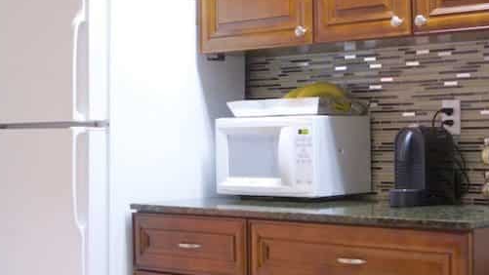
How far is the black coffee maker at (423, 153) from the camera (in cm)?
310.7
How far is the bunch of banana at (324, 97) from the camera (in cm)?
343.4
